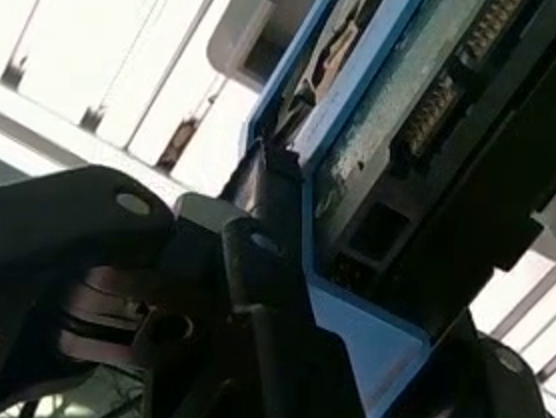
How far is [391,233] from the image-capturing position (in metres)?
0.126

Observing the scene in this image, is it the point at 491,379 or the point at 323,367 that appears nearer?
the point at 323,367

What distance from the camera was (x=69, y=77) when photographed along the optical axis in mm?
372

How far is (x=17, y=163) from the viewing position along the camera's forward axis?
1.282ft

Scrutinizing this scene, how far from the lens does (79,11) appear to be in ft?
1.176

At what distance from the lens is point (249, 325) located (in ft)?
0.303

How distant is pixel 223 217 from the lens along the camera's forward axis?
12.5 cm

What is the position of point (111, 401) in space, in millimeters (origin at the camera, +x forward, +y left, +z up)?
(1501, 320, -368)

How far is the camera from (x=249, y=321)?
3.65 inches

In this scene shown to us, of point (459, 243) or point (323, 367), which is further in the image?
point (459, 243)

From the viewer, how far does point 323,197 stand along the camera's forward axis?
145 mm

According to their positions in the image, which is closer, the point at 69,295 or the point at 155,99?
the point at 69,295

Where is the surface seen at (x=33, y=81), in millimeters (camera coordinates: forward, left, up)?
(373, 113, 58)

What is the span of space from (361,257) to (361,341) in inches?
0.53

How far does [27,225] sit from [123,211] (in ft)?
0.050

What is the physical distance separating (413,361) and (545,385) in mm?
350

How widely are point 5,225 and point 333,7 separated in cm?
13.9

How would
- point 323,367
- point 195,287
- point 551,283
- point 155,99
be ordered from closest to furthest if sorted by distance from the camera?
1. point 323,367
2. point 195,287
3. point 155,99
4. point 551,283

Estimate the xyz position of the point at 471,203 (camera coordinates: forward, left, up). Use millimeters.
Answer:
(121, -29, 1)

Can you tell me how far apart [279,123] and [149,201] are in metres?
0.096

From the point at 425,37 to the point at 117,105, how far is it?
0.868 ft

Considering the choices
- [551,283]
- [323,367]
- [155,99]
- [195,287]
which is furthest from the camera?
[551,283]

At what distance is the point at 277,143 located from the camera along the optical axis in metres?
0.199
